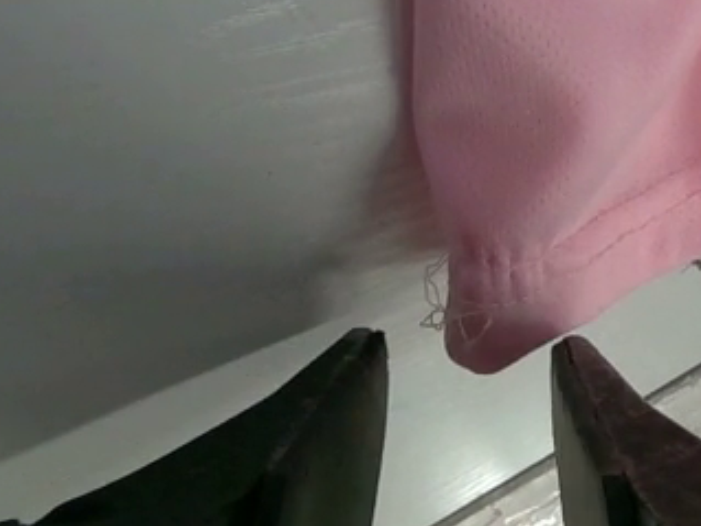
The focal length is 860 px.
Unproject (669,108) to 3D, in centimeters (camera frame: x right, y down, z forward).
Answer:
(5.7, -2.8, 14.8)

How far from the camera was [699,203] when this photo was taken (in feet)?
0.539

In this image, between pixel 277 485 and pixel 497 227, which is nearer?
pixel 277 485

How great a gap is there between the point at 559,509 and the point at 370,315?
0.076 meters

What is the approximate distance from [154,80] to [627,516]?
71 mm

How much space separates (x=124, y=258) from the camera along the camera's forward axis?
0.120m

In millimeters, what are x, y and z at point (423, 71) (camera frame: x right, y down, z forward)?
(10, -27, 121)

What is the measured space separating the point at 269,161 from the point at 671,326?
0.594 feet

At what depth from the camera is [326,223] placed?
0.137m

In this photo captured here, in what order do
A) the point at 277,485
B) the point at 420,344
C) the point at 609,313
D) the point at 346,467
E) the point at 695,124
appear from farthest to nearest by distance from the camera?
the point at 609,313 → the point at 420,344 → the point at 695,124 → the point at 346,467 → the point at 277,485

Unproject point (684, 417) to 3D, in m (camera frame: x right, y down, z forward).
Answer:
(0.133, 0.062, 0.328)

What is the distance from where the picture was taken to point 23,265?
112 millimetres

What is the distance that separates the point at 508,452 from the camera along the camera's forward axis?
251mm

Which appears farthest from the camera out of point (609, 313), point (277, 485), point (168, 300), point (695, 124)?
point (609, 313)

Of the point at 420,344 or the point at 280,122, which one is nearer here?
the point at 280,122

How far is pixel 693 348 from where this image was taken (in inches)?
11.41

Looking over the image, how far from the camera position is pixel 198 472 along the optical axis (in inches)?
3.51

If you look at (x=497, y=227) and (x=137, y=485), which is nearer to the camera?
(x=137, y=485)

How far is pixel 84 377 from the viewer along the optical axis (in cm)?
13.2

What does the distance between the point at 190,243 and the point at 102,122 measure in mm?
25

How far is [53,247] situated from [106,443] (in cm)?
4.3

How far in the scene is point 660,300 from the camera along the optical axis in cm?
24.1

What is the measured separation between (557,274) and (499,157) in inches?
0.92
